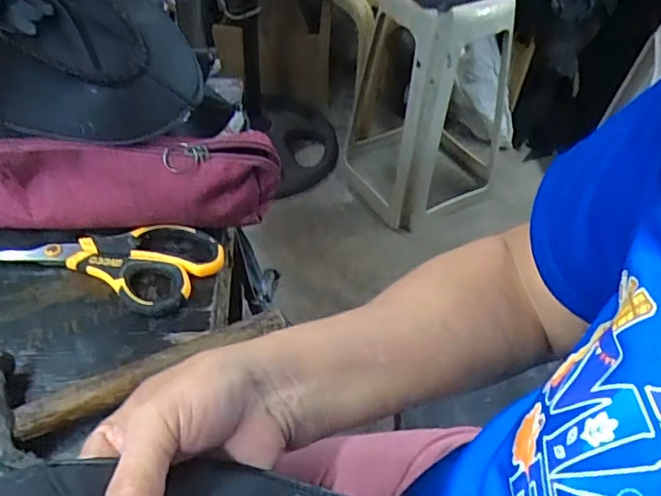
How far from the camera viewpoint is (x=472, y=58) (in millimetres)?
1533

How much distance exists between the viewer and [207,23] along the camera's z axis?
2.053m

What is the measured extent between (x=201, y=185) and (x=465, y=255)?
0.650ft

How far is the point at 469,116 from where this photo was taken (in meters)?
1.704

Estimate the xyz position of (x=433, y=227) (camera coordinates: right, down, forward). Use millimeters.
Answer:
(270, -54, 1516)

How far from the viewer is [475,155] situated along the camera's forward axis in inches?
67.00

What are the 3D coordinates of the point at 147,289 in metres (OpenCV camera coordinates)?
(-0.135, 0.031, 0.426)

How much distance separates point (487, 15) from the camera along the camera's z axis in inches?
44.65

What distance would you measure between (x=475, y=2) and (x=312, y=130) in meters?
0.699

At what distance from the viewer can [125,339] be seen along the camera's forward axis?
0.389 m

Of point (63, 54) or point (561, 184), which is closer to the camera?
point (561, 184)

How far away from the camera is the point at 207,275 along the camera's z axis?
0.431 metres

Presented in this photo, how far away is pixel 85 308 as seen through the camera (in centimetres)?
40.8

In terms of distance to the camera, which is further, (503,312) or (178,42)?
(178,42)

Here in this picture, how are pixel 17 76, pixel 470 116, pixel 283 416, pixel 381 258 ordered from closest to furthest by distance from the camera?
pixel 283 416 < pixel 17 76 < pixel 381 258 < pixel 470 116

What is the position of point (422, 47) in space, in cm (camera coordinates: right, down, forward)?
(18.4, -40.1, 116.9)

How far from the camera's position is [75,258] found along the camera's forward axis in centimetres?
42.7

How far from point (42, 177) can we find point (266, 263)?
3.388 ft

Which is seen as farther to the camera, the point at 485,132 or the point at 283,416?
the point at 485,132

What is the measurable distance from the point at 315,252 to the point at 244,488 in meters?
1.265

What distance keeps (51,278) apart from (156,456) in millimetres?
247

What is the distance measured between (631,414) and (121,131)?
0.371 m

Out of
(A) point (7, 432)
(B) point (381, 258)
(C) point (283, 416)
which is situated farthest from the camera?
(B) point (381, 258)
